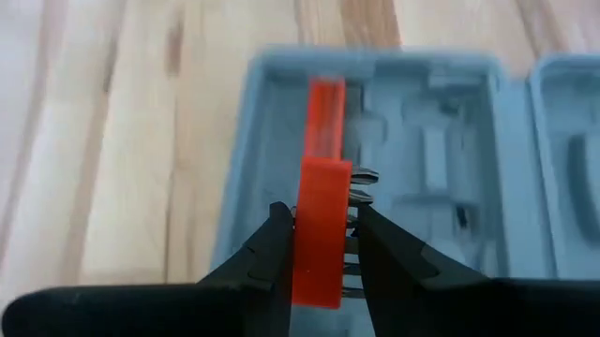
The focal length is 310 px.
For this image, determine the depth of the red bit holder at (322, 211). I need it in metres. 0.097m.
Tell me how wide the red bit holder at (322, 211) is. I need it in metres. 0.015m.
